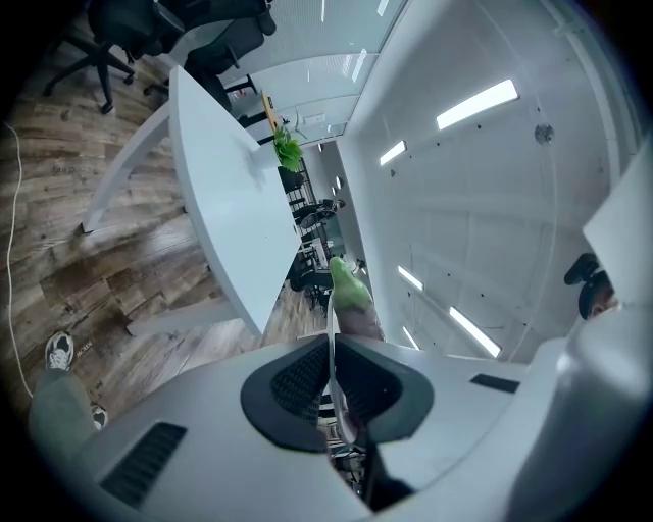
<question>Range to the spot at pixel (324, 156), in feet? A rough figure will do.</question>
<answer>15 ft</answer>
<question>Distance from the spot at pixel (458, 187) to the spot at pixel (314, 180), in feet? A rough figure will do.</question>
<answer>13 ft</answer>
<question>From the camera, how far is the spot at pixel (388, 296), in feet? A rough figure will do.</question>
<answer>18 ft</answer>
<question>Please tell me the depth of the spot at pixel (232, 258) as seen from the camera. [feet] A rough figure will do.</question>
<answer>1 ft</answer>
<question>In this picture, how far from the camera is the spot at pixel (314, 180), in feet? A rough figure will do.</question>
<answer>16 ft</answer>
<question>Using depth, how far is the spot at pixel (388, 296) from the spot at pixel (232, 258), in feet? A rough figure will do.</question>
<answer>20 ft</answer>
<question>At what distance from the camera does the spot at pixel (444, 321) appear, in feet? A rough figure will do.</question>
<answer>12 ft</answer>
